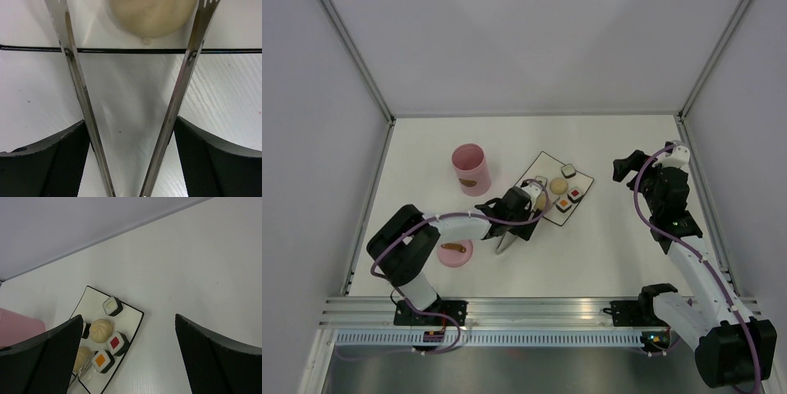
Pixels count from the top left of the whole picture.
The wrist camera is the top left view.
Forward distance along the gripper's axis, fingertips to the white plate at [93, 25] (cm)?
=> 4.6 cm from the fingertips.
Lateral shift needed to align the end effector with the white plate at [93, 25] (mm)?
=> I'd say 30 mm left.
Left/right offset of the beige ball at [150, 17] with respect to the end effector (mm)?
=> Estimate: 12 mm right.
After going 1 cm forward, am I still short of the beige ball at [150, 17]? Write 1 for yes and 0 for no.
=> 1
